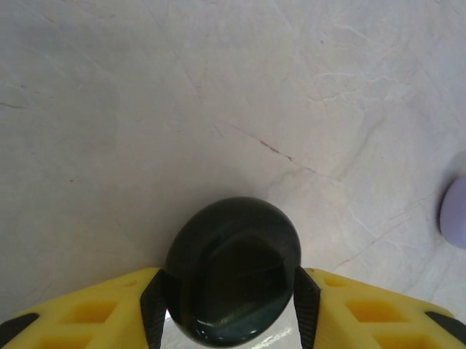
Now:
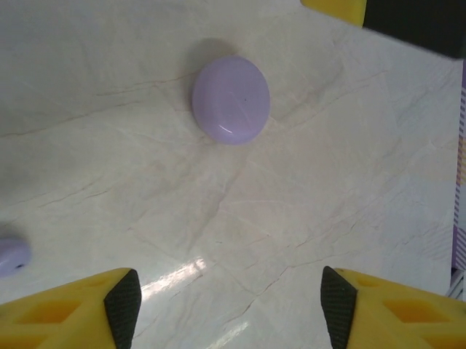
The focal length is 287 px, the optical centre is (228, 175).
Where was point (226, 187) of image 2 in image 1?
[441, 278]
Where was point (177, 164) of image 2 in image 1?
[419, 265]
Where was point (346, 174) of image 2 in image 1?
out of view
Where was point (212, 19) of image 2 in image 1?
[461, 136]
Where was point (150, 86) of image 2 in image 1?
[417, 204]
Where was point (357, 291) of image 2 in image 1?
on the gripper
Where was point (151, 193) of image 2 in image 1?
[401, 292]
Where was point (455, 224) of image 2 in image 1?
out of view
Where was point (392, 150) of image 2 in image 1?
out of view
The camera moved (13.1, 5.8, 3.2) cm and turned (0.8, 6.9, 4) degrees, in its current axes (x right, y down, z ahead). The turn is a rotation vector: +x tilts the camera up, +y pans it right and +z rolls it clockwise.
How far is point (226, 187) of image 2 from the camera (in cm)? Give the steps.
In image 1: (441, 278)
Lens distortion: small
Without the rotation = (441, 278) rotated by (-0.8, -6.9, -4) degrees = (398, 261)
Disparity in x = 398 − 226 = 172 px
Pixels from centre = 398 − 228 = 170 px
Depth = (focal length × move right − pixels from centre × move ahead) ÷ disparity = (287 × 13.1 − 170 × 3.2) ÷ 172 = (3759.7 − 544) ÷ 172 = 3215.7 ÷ 172 = 18.7 cm
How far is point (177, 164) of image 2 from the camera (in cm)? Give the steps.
In image 1: (419, 265)
Lens distortion: small
Without the rotation = (419, 265) rotated by (-0.8, -6.9, -4) degrees = (379, 251)
Disparity in x = 379 − 177 = 202 px
Pixels from centre = 379 − 228 = 151 px
Depth = (focal length × move right − pixels from centre × move ahead) ÷ disparity = (287 × 13.1 − 151 × 3.2) ÷ 202 = (3759.7 − 483.2) ÷ 202 = 3276.5 ÷ 202 = 16.2 cm
